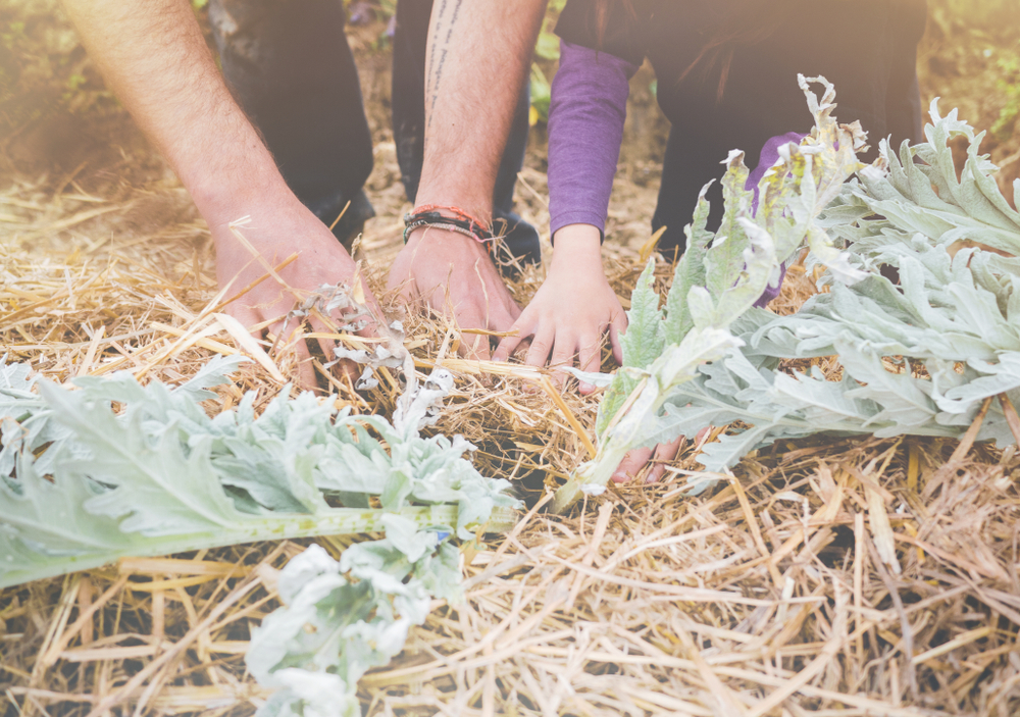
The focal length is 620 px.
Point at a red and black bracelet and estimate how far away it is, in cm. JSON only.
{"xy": [448, 222], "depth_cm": 43.8}
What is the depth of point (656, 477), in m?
0.310
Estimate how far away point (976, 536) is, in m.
0.243
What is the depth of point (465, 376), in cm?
35.3
